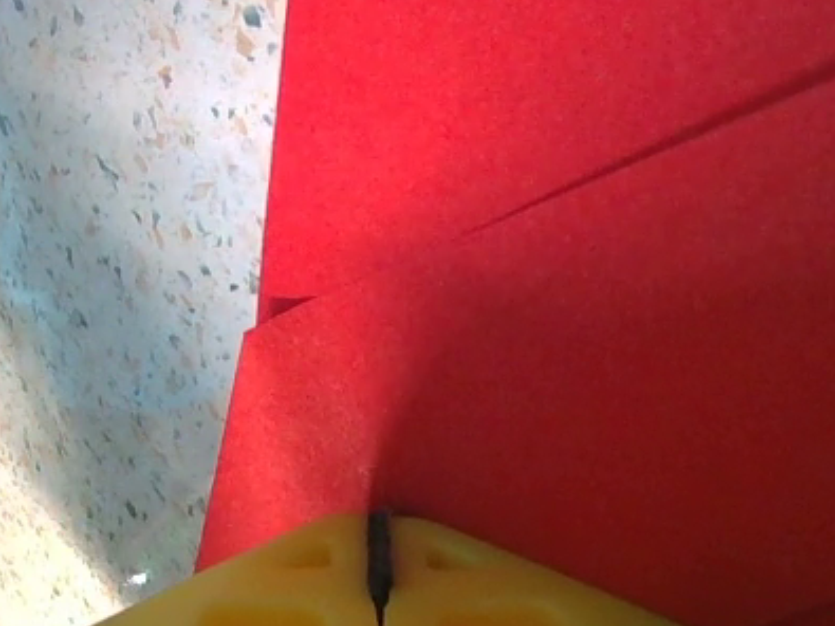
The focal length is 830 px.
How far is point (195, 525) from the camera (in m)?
0.133
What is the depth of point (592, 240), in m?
0.062
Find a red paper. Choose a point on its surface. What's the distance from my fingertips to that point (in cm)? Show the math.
Where the fingertips would meet: pixel (385, 559), depth ≈ 9.3 cm
Red paper: pixel (734, 381), depth ≈ 5.7 cm
Forward = object depth - fingertip depth = 5.7 - 9.3 = -3.6 cm
Right of the fingertips ≈ 2.4 cm
Down from the fingertips ≈ -2.6 cm
Distance = √(forward² + right² + down²) = √((-3.6)² + 2.4² + (-2.6)²) = 5.0 cm
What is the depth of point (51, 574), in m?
0.202
